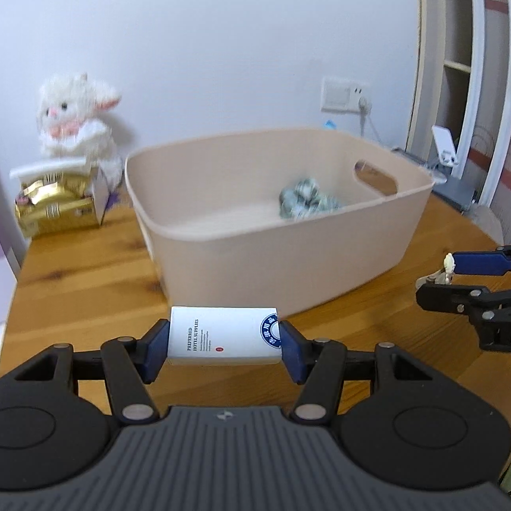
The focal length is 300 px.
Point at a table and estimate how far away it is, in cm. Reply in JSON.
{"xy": [74, 282], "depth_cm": 30.0}
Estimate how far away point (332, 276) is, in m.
0.23
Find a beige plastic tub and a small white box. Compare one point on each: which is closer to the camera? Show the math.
Beige plastic tub: pixel (303, 250), depth ≈ 19.2 cm
Small white box: pixel (223, 338), depth ≈ 14.2 cm
Depths: 14.2 < 19.2
Closer to the camera: small white box
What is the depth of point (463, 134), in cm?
61.2
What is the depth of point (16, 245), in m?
0.54
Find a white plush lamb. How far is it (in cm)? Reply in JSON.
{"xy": [77, 116], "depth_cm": 39.3}
